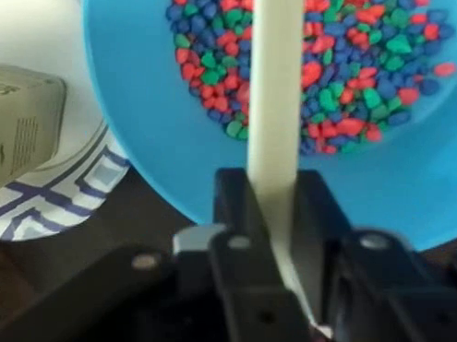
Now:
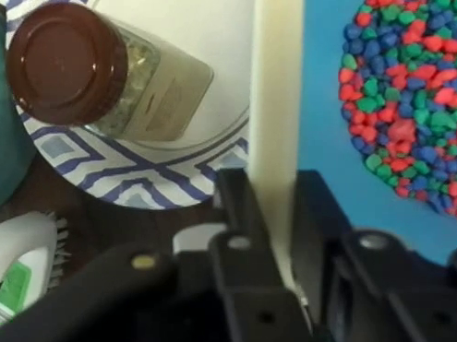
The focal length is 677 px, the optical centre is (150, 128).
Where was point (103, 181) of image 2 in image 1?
out of view
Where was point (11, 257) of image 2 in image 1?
out of view
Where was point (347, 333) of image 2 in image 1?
on the gripper
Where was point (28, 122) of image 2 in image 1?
out of view
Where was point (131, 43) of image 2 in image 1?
out of view
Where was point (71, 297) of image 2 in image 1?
on the gripper
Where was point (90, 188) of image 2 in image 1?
out of view
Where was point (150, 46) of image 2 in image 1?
out of view
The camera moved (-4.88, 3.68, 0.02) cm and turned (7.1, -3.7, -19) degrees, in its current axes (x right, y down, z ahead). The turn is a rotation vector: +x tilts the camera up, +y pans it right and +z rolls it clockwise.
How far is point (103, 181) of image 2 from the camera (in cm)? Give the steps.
In image 1: out of view, so can't triangulate
Estimated depth ≈ 31.9 cm
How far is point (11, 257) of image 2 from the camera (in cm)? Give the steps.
In image 1: out of view, so can't triangulate
Estimated depth ≈ 31.7 cm
